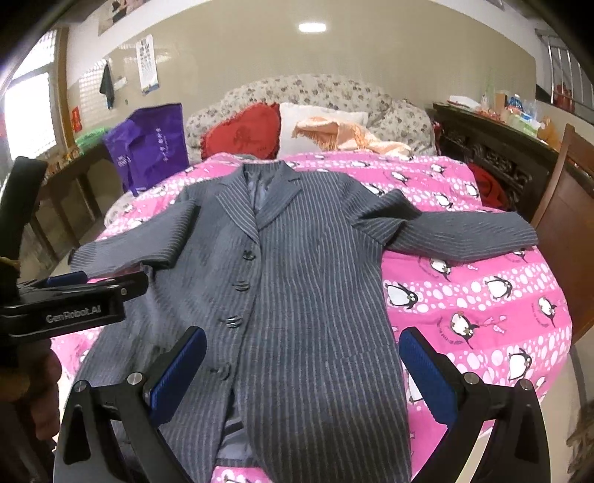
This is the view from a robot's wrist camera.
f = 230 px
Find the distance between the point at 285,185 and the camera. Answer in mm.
roughly 476 mm
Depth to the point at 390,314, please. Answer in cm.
roughly 29.3 cm
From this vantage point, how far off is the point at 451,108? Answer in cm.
roughly 82.4 cm
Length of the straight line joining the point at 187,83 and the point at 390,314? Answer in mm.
roughly 1686 mm
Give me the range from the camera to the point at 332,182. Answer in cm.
roughly 46.0 cm
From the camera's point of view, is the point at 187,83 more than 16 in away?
yep
